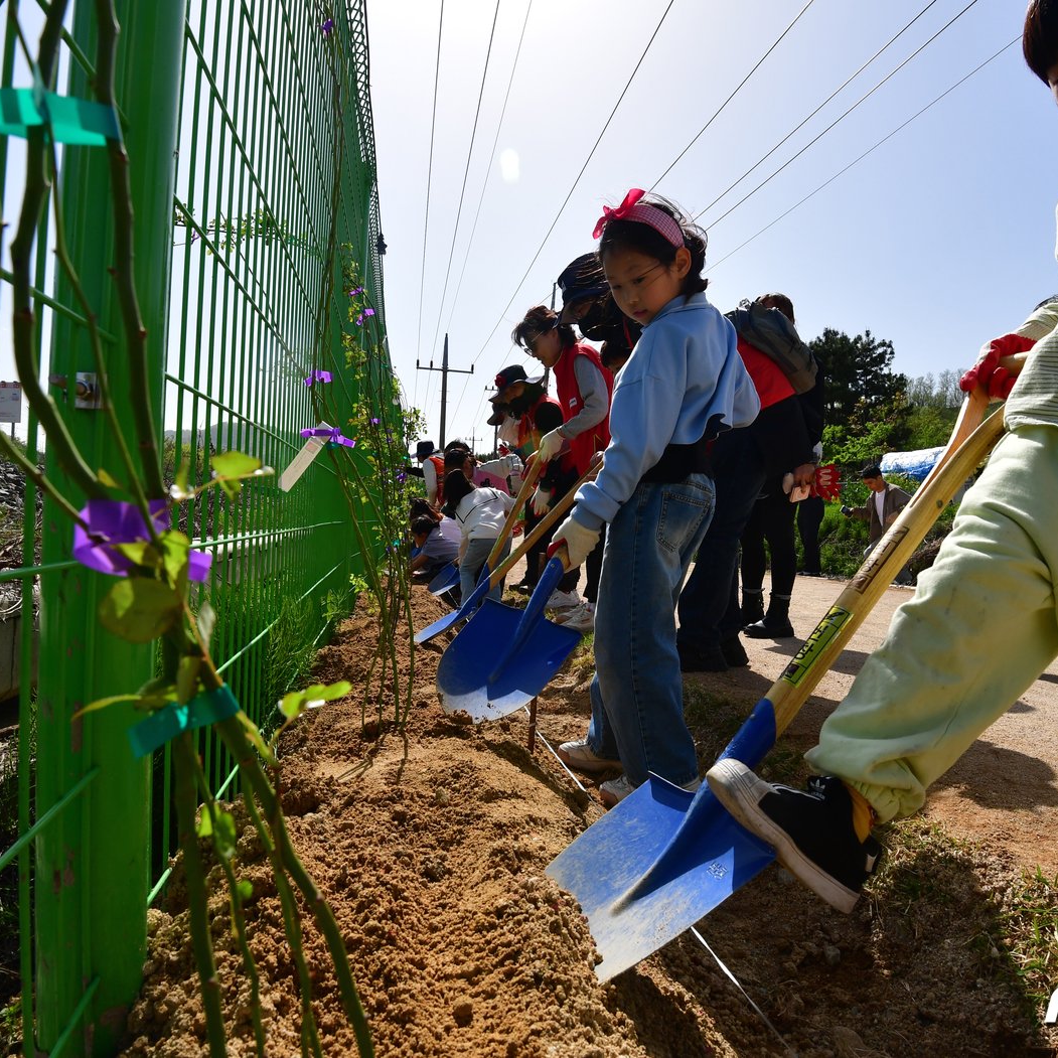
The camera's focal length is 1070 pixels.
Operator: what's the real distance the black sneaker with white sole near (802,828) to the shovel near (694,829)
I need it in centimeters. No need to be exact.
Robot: 14 cm
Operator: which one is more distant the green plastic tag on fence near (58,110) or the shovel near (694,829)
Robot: The shovel
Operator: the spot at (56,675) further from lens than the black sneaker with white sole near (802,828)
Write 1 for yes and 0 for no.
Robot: 0
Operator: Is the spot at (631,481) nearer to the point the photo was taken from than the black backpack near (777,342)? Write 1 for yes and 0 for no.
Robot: 1
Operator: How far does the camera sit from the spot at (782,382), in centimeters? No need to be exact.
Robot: 286 cm
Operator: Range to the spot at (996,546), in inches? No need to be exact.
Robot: 47 in
